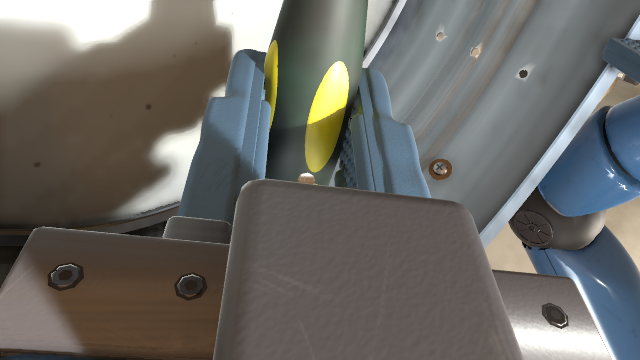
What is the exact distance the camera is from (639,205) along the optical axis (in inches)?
93.99

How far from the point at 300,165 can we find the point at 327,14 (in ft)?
0.15

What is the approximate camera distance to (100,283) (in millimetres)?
65

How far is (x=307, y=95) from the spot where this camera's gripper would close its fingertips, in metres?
0.03

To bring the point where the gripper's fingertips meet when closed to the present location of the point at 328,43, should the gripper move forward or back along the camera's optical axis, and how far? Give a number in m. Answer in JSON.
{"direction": "back", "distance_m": 0.034}

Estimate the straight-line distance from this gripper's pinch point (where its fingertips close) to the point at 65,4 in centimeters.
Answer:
9.6

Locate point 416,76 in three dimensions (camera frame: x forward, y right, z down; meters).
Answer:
(0.288, 0.062, -0.067)

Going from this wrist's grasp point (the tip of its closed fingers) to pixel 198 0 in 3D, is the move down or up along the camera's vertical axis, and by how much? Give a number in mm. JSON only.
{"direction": "up", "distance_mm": 51}

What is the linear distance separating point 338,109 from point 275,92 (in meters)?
0.02

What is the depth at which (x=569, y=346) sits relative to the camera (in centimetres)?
7.3

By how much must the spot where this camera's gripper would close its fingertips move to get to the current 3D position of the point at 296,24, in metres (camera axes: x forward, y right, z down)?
(-0.034, -0.001, -0.012)

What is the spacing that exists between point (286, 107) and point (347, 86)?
19mm

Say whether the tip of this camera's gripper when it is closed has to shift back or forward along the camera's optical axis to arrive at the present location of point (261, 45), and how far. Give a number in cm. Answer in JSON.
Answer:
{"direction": "forward", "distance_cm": 8.5}

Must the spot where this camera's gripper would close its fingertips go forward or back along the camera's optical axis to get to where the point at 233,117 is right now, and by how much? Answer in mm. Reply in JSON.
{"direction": "back", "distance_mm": 41}

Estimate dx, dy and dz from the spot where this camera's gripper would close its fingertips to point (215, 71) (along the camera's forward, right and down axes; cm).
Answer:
(7.3, -4.8, -2.6)

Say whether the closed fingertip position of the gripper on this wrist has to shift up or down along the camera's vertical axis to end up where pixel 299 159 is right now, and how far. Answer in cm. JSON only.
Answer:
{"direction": "down", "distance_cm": 2.3}

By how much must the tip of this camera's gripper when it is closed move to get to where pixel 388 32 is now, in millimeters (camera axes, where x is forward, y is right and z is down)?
(148, 52, -70)

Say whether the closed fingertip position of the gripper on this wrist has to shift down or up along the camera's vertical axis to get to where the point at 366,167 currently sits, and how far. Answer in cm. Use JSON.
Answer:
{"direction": "down", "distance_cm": 2.7}

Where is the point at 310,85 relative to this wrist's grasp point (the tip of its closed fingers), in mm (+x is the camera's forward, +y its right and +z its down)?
(-29, 3, 3)

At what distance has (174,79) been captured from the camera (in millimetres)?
215
